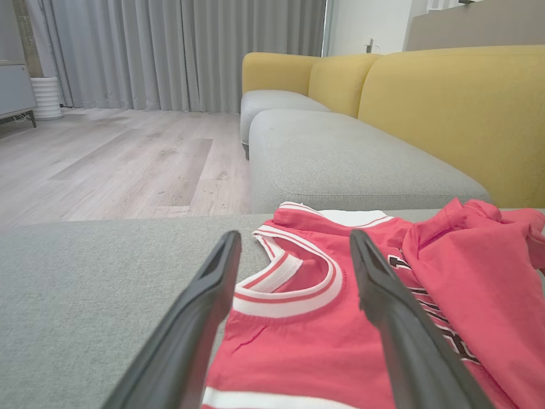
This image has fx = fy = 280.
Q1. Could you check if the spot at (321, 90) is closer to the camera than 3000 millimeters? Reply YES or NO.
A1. YES

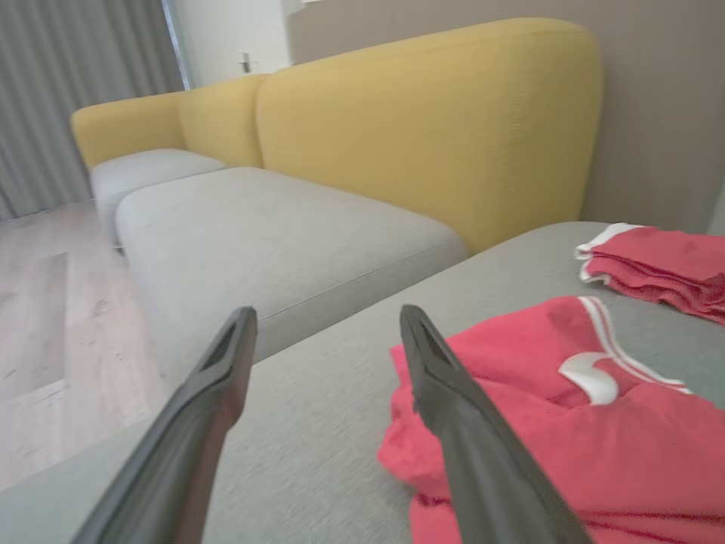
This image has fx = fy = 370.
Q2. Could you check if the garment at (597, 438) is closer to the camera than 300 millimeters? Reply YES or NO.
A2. YES

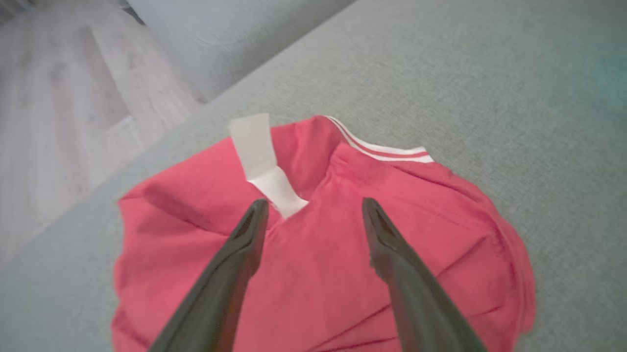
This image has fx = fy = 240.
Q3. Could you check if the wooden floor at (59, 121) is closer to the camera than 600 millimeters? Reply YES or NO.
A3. NO

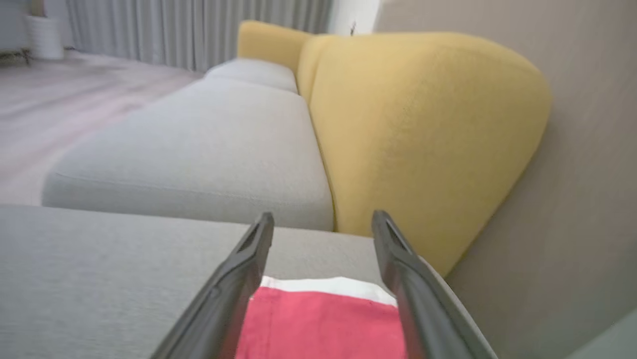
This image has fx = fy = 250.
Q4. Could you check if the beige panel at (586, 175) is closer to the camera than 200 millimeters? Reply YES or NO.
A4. NO

